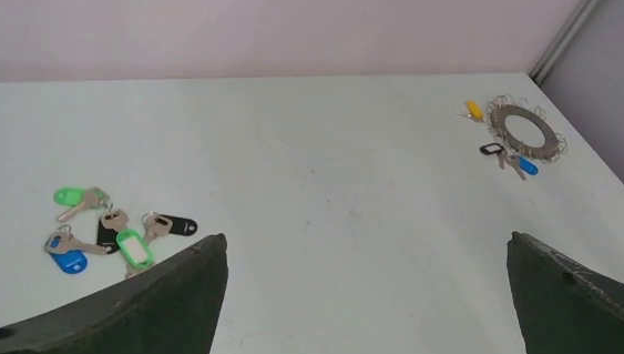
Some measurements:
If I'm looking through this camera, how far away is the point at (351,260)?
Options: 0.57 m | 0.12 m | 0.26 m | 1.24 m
0.57 m

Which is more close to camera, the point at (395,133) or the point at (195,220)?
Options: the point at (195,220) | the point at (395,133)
the point at (195,220)

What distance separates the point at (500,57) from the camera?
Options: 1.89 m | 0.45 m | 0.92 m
0.92 m

